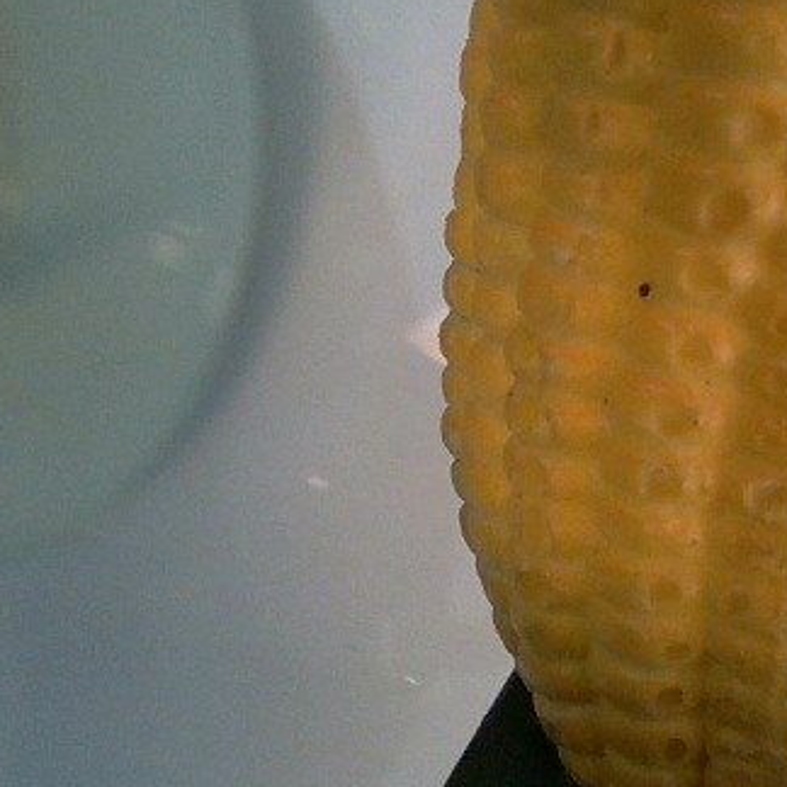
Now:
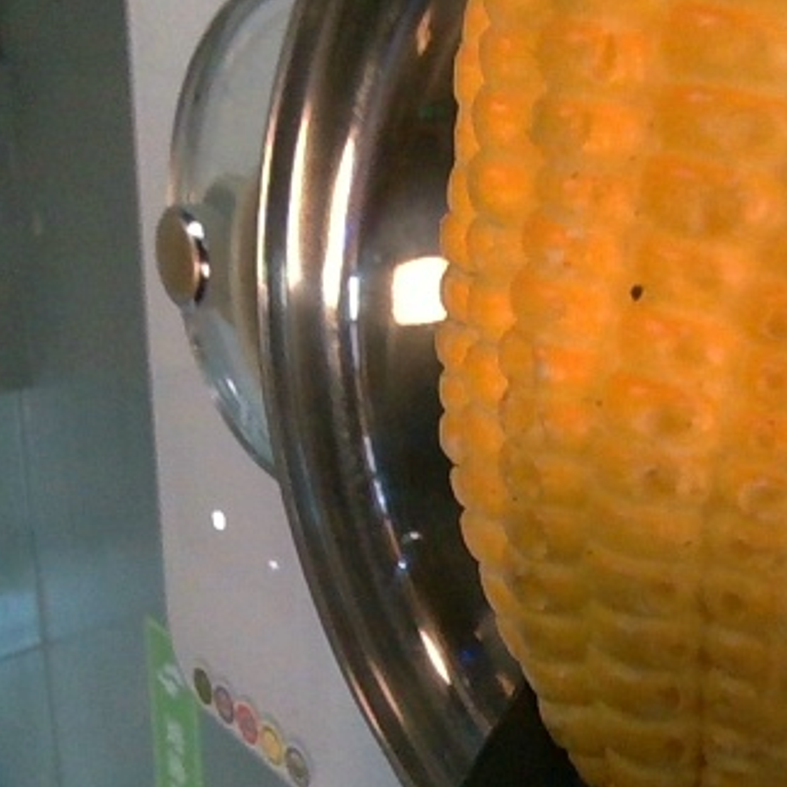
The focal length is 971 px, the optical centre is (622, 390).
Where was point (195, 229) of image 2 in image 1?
out of view
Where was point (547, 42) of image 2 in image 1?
moved
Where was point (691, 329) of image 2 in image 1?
moved
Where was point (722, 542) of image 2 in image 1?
moved
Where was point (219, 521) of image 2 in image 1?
out of view
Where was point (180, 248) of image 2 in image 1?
out of view
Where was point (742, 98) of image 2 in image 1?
moved
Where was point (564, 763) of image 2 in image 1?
on the gripper
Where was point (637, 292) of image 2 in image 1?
moved
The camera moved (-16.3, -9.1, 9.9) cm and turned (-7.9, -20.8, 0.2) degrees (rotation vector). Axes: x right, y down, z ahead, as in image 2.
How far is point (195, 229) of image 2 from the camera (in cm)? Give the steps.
Same point in image 1: out of view, so can't triangulate
Depth ≈ 39.2 cm
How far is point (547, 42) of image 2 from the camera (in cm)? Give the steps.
Same point in image 1: it moved, so can't triangulate
Depth ≈ 6.2 cm
